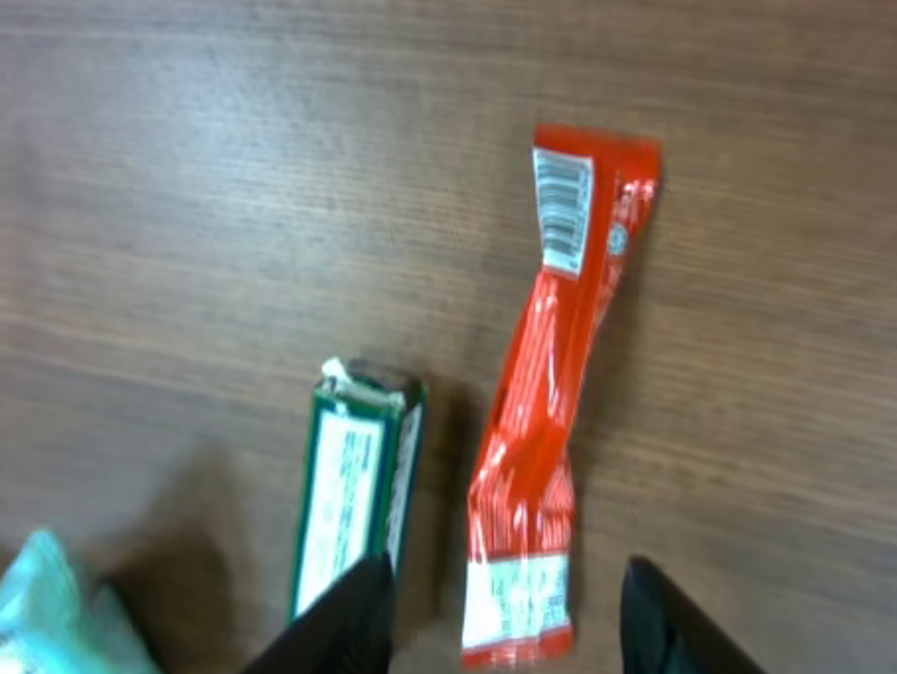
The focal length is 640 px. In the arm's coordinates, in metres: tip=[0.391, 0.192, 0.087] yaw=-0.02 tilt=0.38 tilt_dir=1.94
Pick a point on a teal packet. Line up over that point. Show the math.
Teal packet: pixel (34, 645)
Spot straight below the gripper: (549, 461)
Error right in the image ≈ -0.138 m
Error up in the image ≈ -0.053 m
Image right, in the arm's axes = (cos(yaw), sin(yaw)) = (cos(-0.02), sin(-0.02)) = (1.000, -0.020)
Image up, in the arm's axes = (-sin(yaw), cos(yaw)) = (0.020, 1.000)
Move = error right * image right + error up * image up = -0.138 * (1.000, -0.020) + (-0.053) * (0.020, 1.000) = (-0.139, -0.050) m
Goal = tip + move = (0.391, 0.192) + (-0.139, -0.050) = (0.252, 0.142) m
Length of the move = sqrt((-0.139)^2 + (-0.050)^2) = 0.148 m
Lined up to begin with (within 0.02 m)? 0.148 >= 0.02, so no
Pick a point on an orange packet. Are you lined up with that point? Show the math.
Orange packet: pixel (597, 170)
Spot straight below the gripper: (549, 461)
Error right in the image ≈ 0.011 m
Error up in the image ≈ 0.075 m
Image right, in the arm's axes = (cos(yaw), sin(yaw)) = (cos(-0.02), sin(-0.02)) = (1.000, -0.020)
Image up, in the arm's axes = (-sin(yaw), cos(yaw)) = (0.020, 1.000)
Move = error right * image right + error up * image up = 0.011 * (1.000, -0.020) + 0.075 * (0.020, 1.000) = (0.012, 0.075) m
Goal = tip + move = (0.391, 0.192) + (0.012, 0.075) = (0.403, 0.267) m
Length of the move = sqrt(0.012^2 + 0.075^2) = 0.076 m
Lined up (within 0.02 m)? 0.076 >= 0.02, so no
